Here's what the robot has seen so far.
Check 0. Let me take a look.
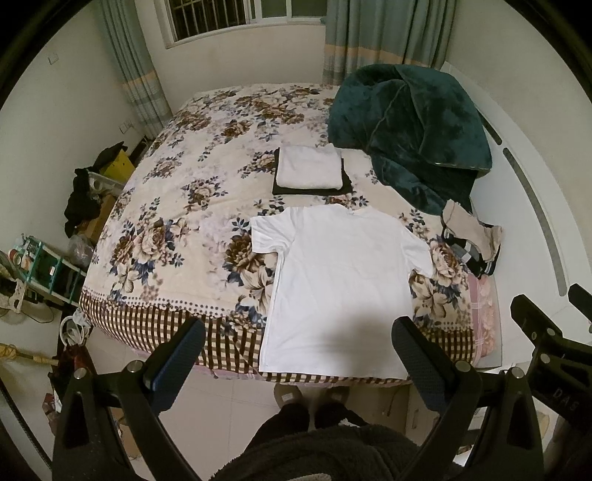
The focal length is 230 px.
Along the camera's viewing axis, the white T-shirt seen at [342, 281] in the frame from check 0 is 68.1 centimetres out.
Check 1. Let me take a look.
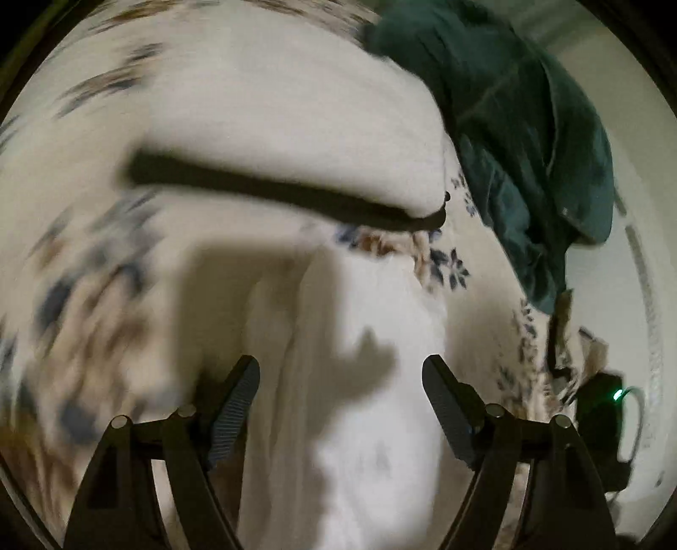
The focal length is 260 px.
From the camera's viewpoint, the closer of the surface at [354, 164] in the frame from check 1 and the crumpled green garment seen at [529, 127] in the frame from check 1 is the surface at [354, 164] in the frame from check 1.
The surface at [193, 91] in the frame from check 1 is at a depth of 12.5 centimetres.
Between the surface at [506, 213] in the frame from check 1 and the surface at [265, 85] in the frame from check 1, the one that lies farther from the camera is the surface at [506, 213] in the frame from check 1.
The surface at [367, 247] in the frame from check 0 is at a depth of 73.5 centimetres.
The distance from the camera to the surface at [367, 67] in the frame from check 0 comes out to 93.3 centimetres.
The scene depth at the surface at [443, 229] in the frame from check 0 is 76.1 centimetres.
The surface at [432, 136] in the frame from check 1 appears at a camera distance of 22.6 centimetres.
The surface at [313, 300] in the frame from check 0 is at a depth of 65.7 centimetres.
